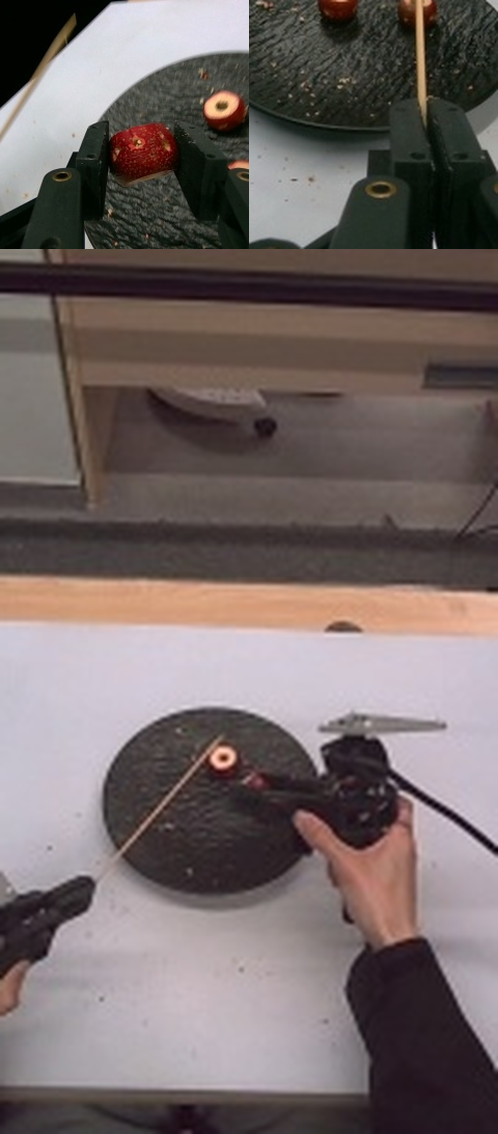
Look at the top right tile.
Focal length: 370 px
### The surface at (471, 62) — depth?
24.3 cm.

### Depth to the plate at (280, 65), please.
23.9 cm.

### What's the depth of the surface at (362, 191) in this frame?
7.2 cm.

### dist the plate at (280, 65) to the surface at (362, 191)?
18.4 cm.

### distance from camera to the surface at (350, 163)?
20.2 cm.

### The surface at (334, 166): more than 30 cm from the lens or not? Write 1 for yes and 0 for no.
0

